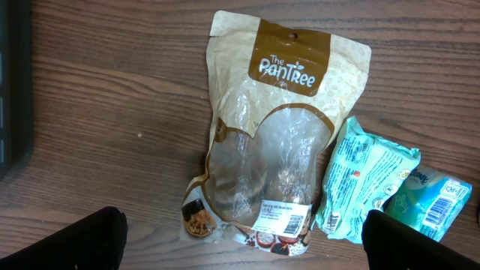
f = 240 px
> Seen in the photo, is the white printed label @ x=282, y=216 positioned left or right of the teal packet @ x=372, y=163?
left
> keeping the gripper still, which horizontal direction in the frame should the brown pouch @ x=289, y=73 go to line up with it?
left
> Moving 9cm along the pointing direction, do the gripper's fingertips overshoot the teal packet @ x=372, y=163? Yes or no?
no
